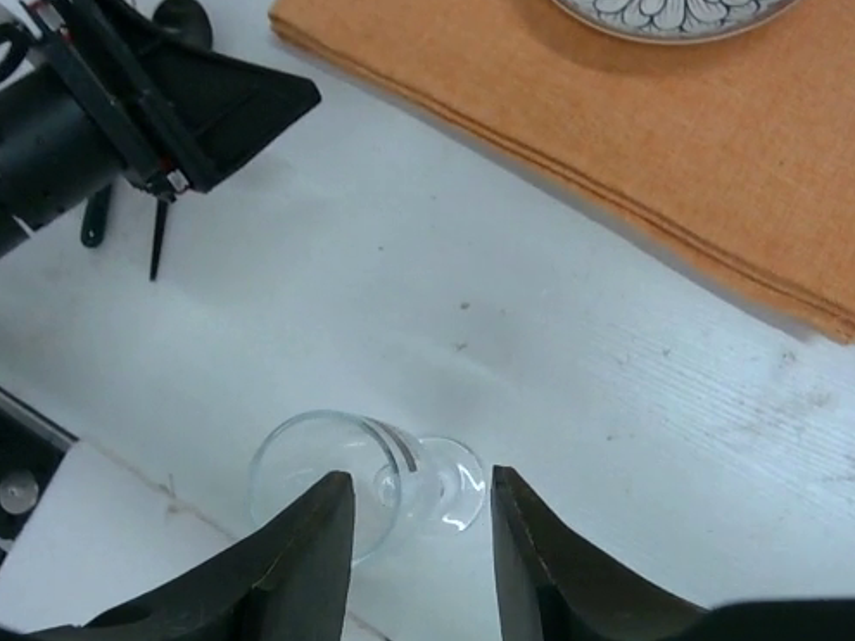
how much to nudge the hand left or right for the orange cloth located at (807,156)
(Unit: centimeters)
right: 22.7cm
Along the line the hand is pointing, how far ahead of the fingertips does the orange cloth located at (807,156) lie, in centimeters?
29.0cm
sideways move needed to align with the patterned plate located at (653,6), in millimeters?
right: 143mm
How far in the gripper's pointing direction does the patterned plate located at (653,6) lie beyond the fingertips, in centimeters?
38.9cm
